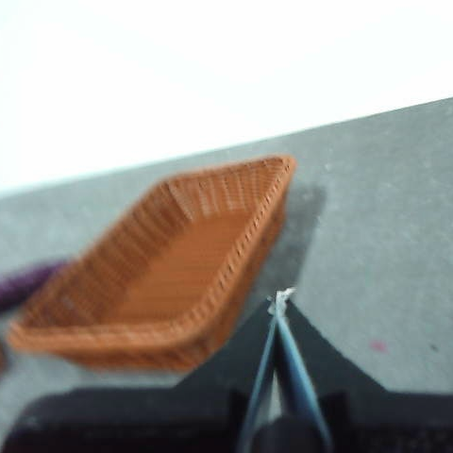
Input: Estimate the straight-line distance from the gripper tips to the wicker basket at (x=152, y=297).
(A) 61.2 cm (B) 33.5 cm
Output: (B)
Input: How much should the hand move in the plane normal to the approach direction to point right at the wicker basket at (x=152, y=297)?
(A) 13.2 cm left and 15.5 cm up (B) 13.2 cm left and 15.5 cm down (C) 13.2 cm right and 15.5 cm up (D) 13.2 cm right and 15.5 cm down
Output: (B)
